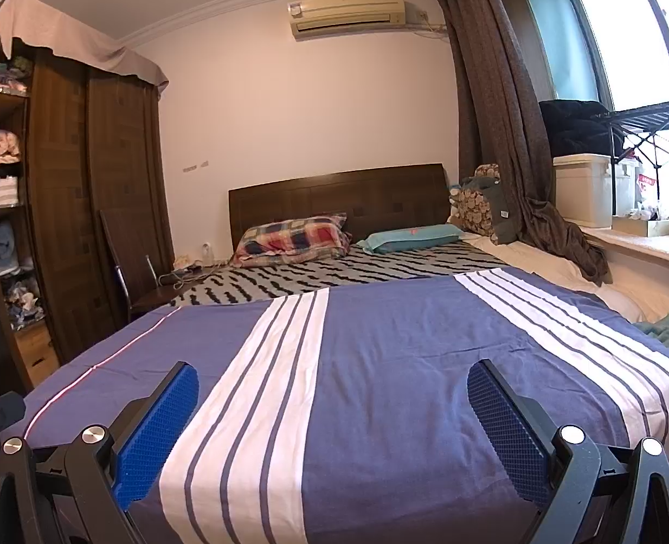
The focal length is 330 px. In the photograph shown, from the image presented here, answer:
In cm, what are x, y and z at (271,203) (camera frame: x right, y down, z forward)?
(-42.4, -46.0, 219.3)

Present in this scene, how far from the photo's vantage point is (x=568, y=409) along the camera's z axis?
35.3 centimetres

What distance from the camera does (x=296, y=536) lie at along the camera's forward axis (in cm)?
30.1

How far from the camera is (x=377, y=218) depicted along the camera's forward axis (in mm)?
2158

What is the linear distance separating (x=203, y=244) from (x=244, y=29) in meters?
1.698

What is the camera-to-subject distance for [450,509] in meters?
0.287

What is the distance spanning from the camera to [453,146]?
6.882ft

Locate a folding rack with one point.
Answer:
(656, 120)

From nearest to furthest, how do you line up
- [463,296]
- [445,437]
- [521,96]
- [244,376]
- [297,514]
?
[297,514]
[445,437]
[244,376]
[463,296]
[521,96]

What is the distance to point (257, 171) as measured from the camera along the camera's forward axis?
2.218m

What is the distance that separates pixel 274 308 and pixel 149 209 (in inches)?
66.35

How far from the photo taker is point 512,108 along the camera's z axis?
50.85 inches

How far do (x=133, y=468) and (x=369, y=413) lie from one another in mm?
427

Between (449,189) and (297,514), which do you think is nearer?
(297,514)

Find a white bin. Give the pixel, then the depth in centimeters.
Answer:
(583,188), 109.5 centimeters

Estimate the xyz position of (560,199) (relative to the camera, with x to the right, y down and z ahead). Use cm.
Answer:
(107.1, -34.4, 129.4)

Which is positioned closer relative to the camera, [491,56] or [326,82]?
[491,56]

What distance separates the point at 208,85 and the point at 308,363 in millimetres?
2322

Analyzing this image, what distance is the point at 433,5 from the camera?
1.824 m
